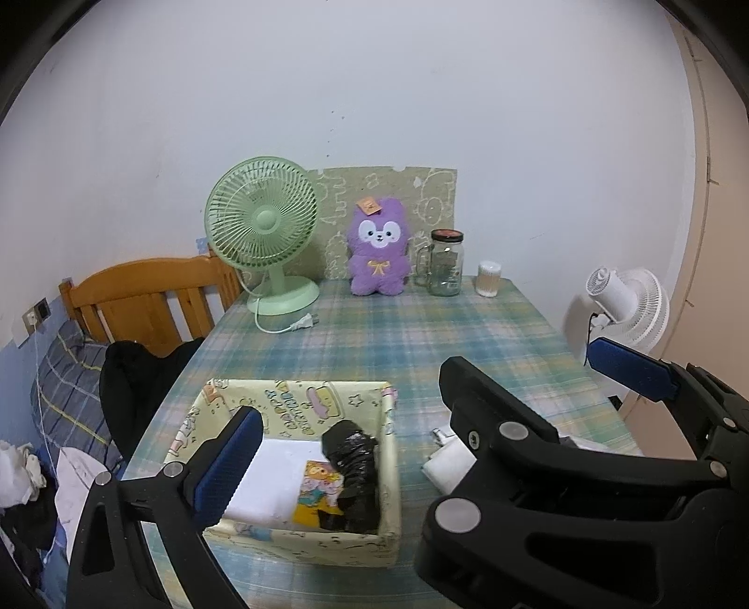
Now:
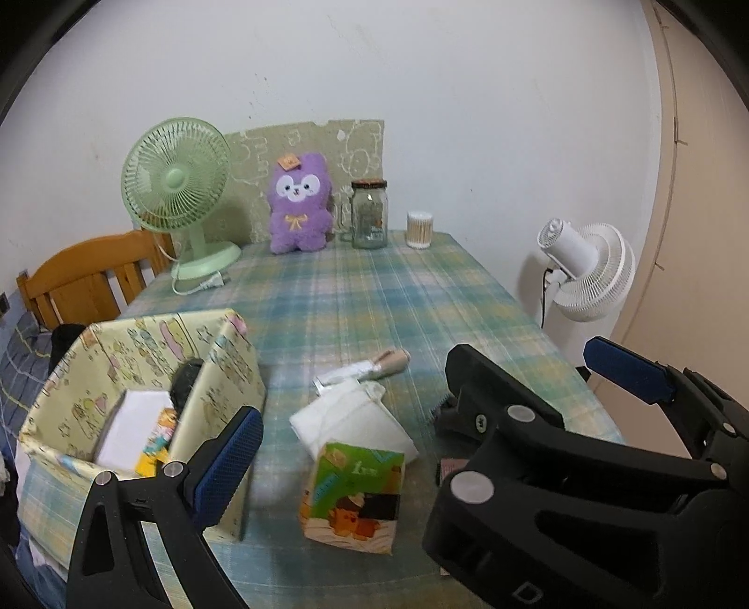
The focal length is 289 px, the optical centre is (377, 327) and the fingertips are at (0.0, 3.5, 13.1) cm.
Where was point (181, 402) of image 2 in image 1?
[352, 464]
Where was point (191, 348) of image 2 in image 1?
[337, 410]
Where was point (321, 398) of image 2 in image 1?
[446, 447]
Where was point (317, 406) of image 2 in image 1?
[446, 454]
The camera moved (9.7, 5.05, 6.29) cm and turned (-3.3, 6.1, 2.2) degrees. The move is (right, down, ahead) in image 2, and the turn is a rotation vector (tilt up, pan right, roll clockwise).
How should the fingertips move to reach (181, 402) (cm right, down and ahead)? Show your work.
In image 1: (352, 464)
Lens distortion: too large to triangulate
Depth by eye ≈ 17.2 cm
Right of the camera ≈ -14.4 cm
Down from the camera ≈ 5.5 cm
From the fingertips = (right, down, depth) - fingertips = (-14.4, 5.5, 17.2) - (0.0, 3.5, 13.1) = (-14.4, 2.0, 4.1) cm
Between the fingers? no
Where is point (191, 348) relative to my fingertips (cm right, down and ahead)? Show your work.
In image 1: (337, 410)
Lens distortion: too large to triangulate
Depth by eye ≈ 21.5 cm
Right of the camera ≈ -16.4 cm
Down from the camera ≈ 1.8 cm
From the fingertips = (right, down, depth) - fingertips = (-16.4, 1.8, 21.5) - (0.0, 3.5, 13.1) = (-16.4, -1.7, 8.4) cm
Between the fingers? no
